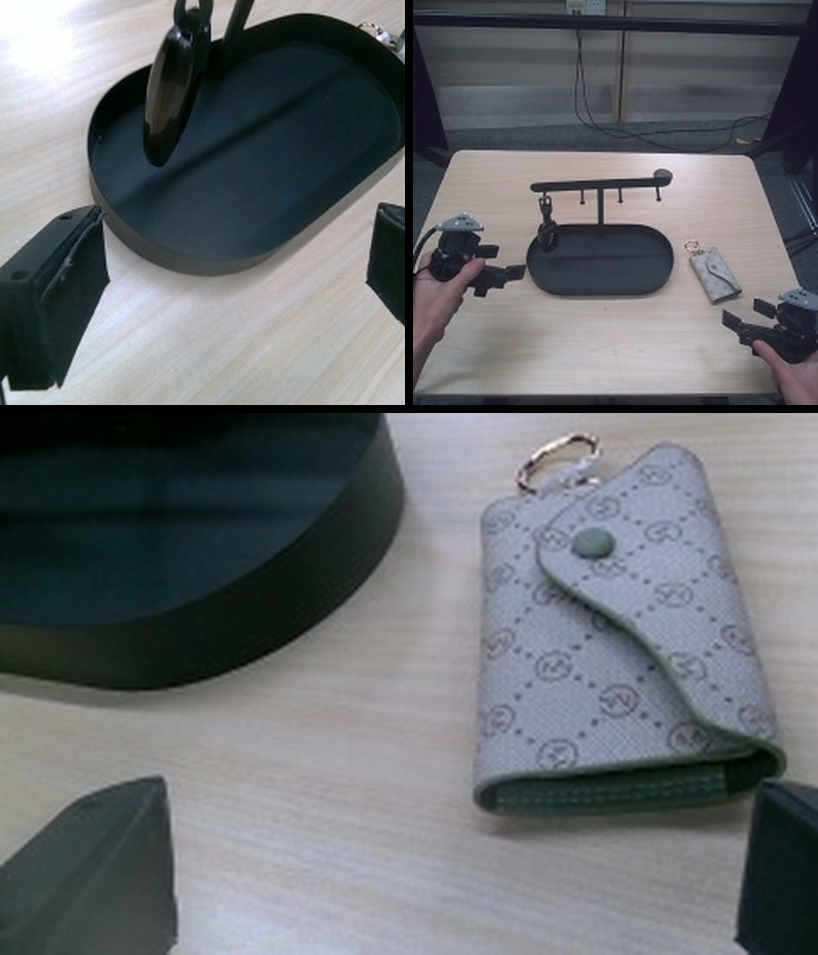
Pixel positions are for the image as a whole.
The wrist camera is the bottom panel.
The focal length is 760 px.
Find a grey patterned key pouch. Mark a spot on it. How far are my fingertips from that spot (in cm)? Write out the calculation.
Where the fingertips would meet: pixel (448, 814), depth ≈ 11.2 cm
Grey patterned key pouch: pixel (610, 629), depth ≈ 17.7 cm
Forward = object depth − fingertip depth = 17.7 − 11.2 = 6.5 cm
Right of the fingertips ≈ 4.3 cm
Down from the fingertips ≈ -3.9 cm
Total distance = √(forward² + right² + down²) = √(6.5² + 4.3² + (-3.9)²) = 8.7 cm
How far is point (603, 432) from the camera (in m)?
0.263
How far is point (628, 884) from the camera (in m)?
0.163
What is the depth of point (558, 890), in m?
0.167
